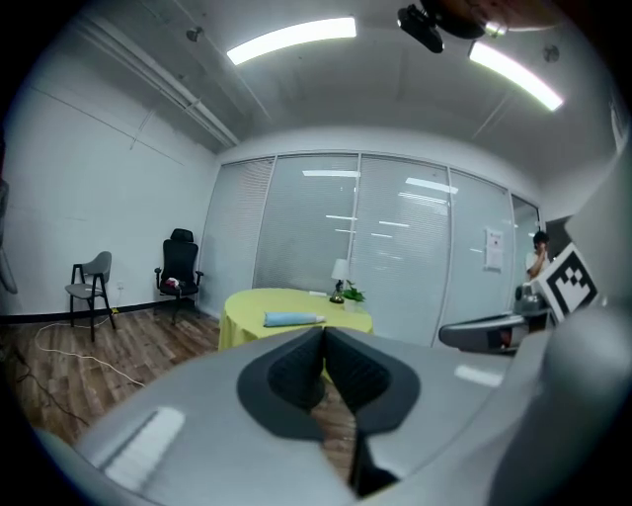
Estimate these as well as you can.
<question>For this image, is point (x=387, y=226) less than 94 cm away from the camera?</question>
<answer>No.</answer>
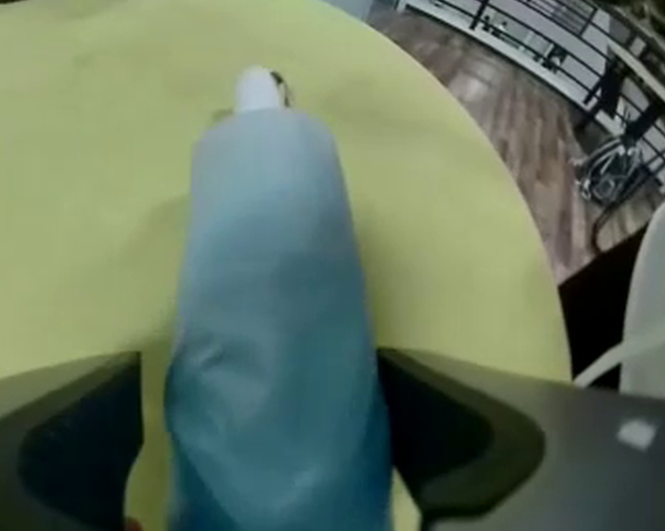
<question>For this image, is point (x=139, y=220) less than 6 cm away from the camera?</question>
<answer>No.</answer>
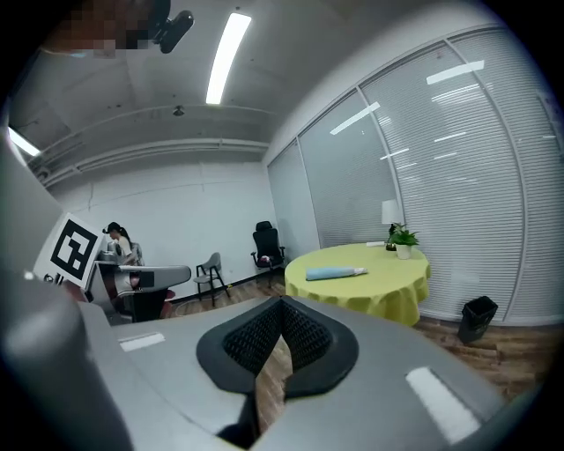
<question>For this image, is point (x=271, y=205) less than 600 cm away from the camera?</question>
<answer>Yes.</answer>
